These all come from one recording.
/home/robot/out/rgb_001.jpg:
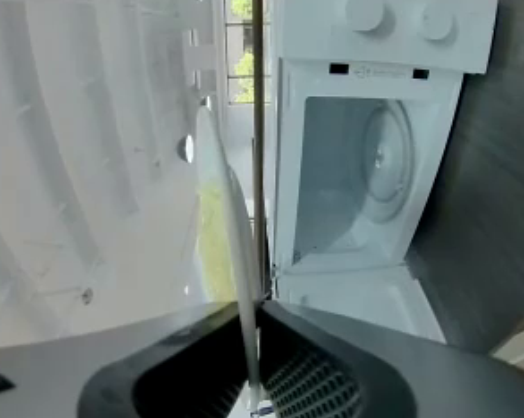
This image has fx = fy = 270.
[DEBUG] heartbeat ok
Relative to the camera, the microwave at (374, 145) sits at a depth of 1.6 feet.
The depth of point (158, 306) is 13.1 feet.
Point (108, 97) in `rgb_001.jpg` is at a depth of 13.8 feet.
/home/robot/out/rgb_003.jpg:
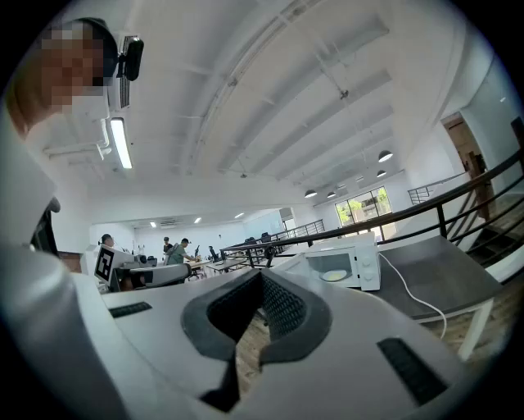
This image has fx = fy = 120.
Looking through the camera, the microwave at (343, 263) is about 2.4 feet away.
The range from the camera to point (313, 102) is 7.8 feet.
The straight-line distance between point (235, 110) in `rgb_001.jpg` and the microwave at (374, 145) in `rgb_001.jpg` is 25.3 feet.
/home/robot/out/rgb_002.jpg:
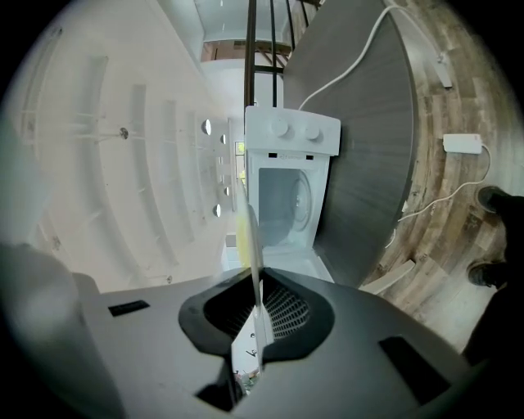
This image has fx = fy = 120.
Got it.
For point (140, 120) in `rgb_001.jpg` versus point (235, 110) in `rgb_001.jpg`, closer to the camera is point (140, 120) in `rgb_001.jpg`.
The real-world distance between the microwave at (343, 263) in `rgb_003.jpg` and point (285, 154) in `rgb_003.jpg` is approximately 14.8 feet.
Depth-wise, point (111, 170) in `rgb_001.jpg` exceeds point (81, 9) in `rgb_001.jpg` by 5.5 feet.
